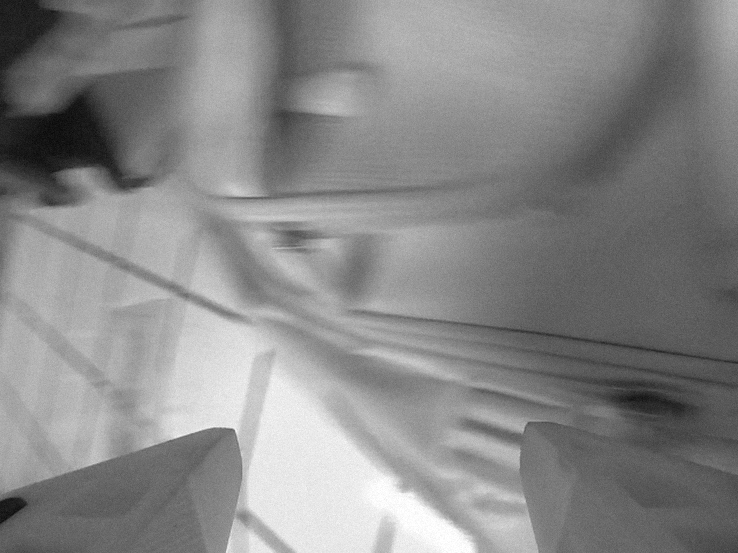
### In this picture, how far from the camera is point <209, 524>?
~7.9 cm

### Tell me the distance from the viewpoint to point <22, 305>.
~50.9 cm

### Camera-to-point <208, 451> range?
~7.8 cm

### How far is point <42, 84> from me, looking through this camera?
~15.6 cm

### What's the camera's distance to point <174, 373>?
~30.4 cm

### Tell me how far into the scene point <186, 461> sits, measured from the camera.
~7.4 cm

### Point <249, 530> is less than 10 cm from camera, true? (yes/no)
no

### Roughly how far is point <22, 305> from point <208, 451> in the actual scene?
~56.3 cm

